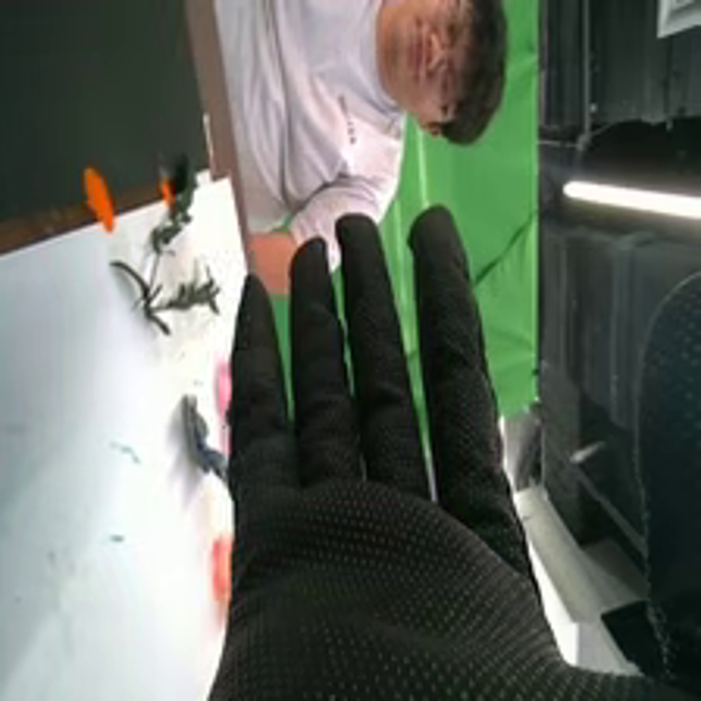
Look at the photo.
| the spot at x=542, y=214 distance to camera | 269.5 centimeters |
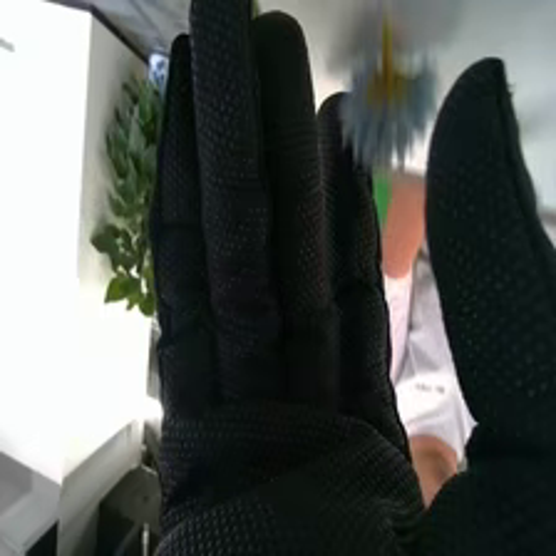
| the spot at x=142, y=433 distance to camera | 343.6 centimeters |
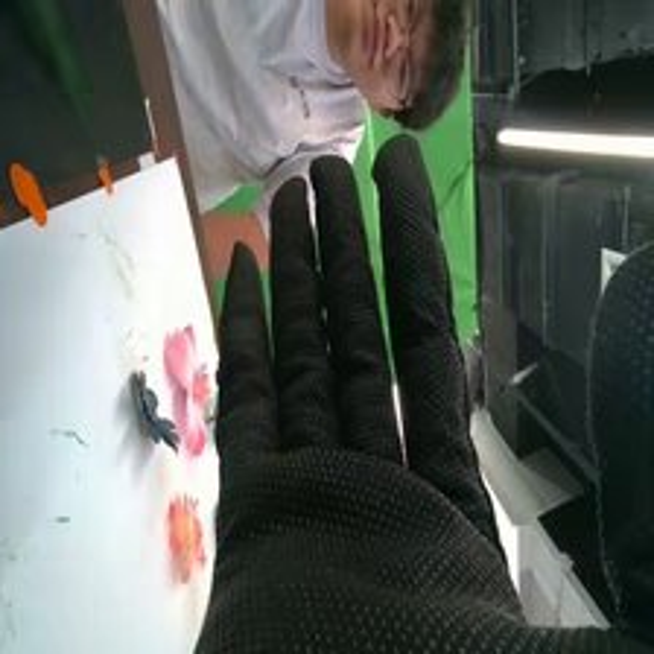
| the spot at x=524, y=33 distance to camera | 219.4 centimeters |
